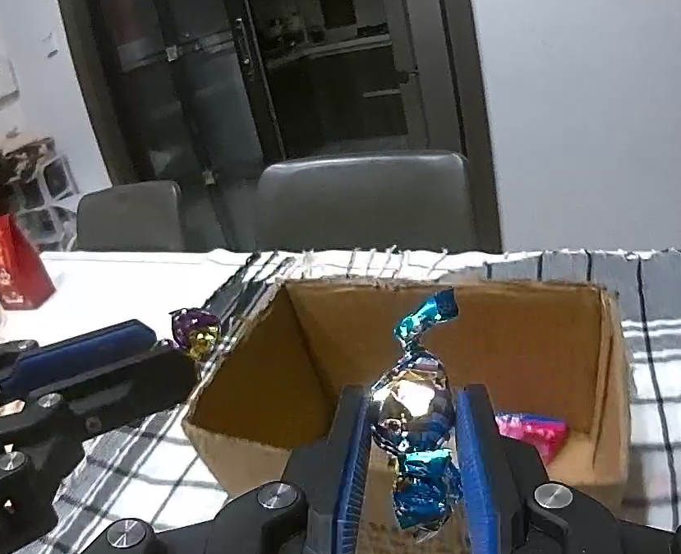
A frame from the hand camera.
Operator: How far back from the lens is point (x=183, y=292)? Report lengths in millimetres.
Robot: I'd say 746mm.
Operator: Distance from camera: which is greater, point (x=252, y=391) or point (x=329, y=43)?
Robot: Point (x=329, y=43) lies farther out.
Operator: Estimate the camera's range to point (x=538, y=80). Report lengths in millimetres.
Robot: Approximately 1151mm.
Operator: From this vantage point, how far off is point (x=376, y=163)? Report lengths in millimetres.
Robot: Point (x=376, y=163) sits about 727mm away.
Operator: How far are point (x=72, y=169) and point (x=376, y=163) from each other? Report lengths in millimetres.
Robot: I get 1877mm.
Operator: Depth estimate for point (x=592, y=537), please. Report lengths in millimetres.
Robot: It's 64mm away.
Operator: How far off is point (x=72, y=169) from whoever took this picture? Report lengths in millimetres.
Robot: Roughly 2055mm from the viewpoint.
